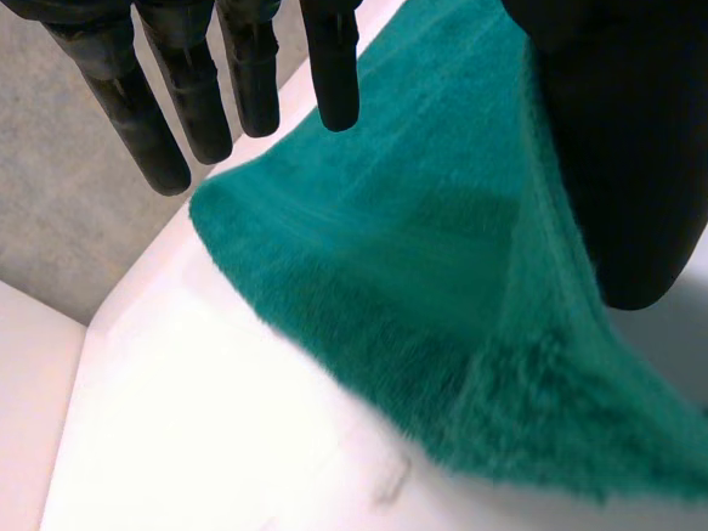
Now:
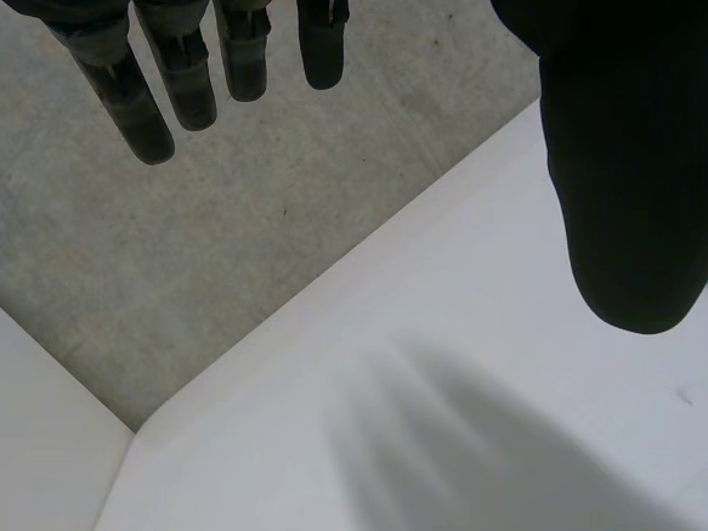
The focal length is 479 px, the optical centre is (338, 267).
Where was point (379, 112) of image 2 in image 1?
out of view
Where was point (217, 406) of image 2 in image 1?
[161, 274]
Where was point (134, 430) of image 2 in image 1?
[86, 324]
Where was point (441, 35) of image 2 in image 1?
out of view
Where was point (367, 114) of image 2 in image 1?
out of view
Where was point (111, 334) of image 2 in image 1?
[32, 233]
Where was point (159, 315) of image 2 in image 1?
[80, 204]
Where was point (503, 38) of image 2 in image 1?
out of view
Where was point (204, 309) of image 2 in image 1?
[127, 190]
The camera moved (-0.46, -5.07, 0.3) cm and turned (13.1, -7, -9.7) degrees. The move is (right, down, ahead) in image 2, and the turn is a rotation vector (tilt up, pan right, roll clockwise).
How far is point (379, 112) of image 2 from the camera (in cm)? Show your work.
Match in image 1: out of view, so can't triangulate
Depth ≈ 65.5 cm
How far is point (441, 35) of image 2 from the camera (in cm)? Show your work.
Match in image 1: out of view, so can't triangulate
Depth ≈ 65.2 cm
